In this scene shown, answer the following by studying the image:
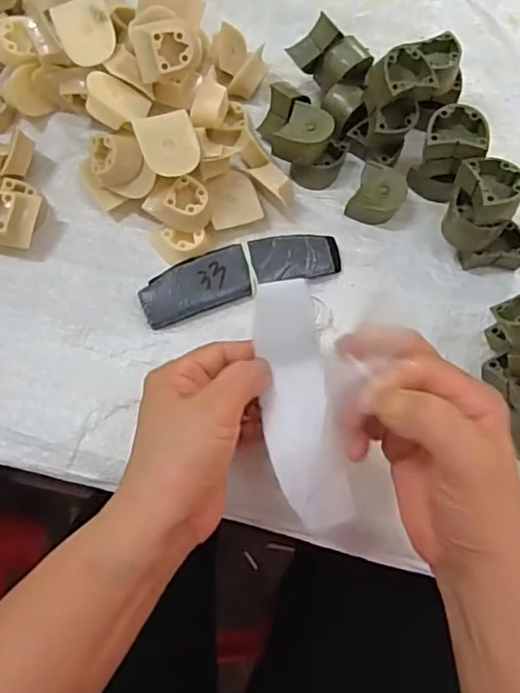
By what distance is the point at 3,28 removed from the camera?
42.8 centimetres

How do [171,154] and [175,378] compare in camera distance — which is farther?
[171,154]

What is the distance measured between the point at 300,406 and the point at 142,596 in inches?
4.91

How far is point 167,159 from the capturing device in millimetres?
397

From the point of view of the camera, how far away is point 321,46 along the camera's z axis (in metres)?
0.443

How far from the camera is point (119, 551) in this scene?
28.4cm

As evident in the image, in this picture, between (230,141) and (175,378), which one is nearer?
(175,378)

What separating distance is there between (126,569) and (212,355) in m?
0.121

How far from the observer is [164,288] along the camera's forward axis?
424 millimetres

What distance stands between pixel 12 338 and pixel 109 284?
0.078 metres

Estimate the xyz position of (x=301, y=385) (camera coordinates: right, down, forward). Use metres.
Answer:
(0.024, 0.021, 0.339)

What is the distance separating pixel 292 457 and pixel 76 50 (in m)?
0.335

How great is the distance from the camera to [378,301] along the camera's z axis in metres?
0.301

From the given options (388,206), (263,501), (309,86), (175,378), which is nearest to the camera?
(175,378)

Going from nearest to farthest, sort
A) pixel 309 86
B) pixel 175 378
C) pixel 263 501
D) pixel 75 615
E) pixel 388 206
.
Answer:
pixel 75 615 < pixel 175 378 < pixel 263 501 < pixel 388 206 < pixel 309 86

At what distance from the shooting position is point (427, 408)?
10.67 inches

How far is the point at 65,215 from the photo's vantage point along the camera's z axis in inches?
17.78

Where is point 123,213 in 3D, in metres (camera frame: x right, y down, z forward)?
(-0.113, -0.111, 0.457)

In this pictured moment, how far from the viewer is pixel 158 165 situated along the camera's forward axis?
1.299 feet

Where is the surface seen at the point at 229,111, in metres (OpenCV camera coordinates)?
(-0.027, -0.205, 0.469)

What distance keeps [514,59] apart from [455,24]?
69 millimetres

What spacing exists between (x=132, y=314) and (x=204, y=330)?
5.5 cm

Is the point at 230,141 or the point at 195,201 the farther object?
the point at 230,141
